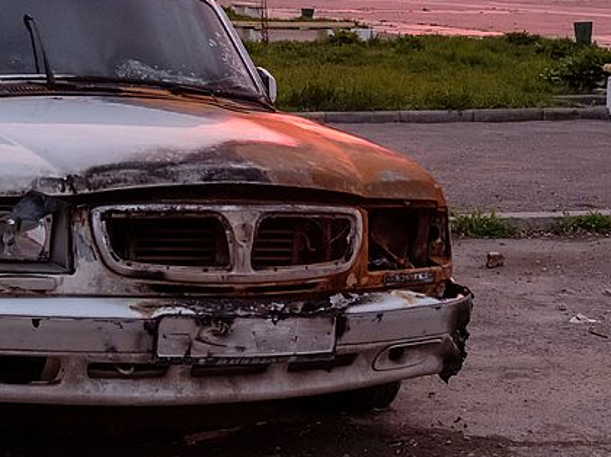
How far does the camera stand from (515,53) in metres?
28.1

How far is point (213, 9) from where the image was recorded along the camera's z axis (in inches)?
266

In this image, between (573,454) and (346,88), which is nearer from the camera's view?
(573,454)

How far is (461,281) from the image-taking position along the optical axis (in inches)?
321

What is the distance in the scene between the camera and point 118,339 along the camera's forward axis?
4463 mm

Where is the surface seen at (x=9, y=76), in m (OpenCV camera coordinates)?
(-1.15, -0.59, 5.78)

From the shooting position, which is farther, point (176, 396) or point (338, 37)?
point (338, 37)

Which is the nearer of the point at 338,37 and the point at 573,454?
the point at 573,454

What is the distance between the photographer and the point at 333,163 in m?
5.00

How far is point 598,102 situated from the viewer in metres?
19.1

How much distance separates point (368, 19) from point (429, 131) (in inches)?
1417

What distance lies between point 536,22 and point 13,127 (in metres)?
47.3

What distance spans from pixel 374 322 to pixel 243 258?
1.67 feet

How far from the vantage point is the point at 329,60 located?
2591cm

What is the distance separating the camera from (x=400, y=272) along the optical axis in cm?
507

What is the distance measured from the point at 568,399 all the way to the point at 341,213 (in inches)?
62.6

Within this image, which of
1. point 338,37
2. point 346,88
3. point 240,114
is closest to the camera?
point 240,114

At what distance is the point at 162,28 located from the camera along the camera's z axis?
6.37 meters

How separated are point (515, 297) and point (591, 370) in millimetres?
1535

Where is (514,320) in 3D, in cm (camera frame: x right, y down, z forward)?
(103, 46, 731)

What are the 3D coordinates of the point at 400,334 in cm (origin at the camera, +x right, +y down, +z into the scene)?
(32, 35, 494)

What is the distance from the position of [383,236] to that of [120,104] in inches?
44.8

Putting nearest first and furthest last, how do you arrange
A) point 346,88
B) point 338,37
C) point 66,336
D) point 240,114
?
point 66,336 → point 240,114 → point 346,88 → point 338,37
